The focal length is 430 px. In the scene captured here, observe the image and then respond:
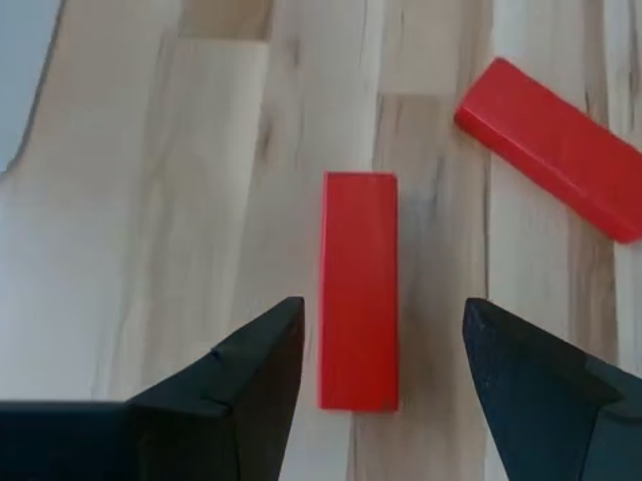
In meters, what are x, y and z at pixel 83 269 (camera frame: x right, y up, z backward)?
(-0.084, -0.010, -0.160)

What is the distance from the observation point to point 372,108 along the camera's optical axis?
163 millimetres

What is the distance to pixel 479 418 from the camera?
5.41 inches

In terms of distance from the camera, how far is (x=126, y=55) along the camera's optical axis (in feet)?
0.581

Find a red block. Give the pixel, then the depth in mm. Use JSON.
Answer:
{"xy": [359, 289], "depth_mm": 135}

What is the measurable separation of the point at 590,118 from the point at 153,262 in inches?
6.28

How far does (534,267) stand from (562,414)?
0.301ft

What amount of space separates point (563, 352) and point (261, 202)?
0.370ft

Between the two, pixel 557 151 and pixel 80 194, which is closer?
pixel 557 151

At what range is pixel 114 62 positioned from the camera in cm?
17.7

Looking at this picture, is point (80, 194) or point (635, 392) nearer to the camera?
point (635, 392)

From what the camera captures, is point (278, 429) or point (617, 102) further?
point (617, 102)

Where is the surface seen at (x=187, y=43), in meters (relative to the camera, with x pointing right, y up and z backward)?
(-0.053, 0.078, -0.176)

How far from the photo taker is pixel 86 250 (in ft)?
0.529

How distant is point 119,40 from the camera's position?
0.586ft

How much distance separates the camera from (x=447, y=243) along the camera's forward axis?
15.0 cm

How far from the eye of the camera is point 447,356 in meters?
0.143

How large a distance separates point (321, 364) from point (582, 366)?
0.078 m
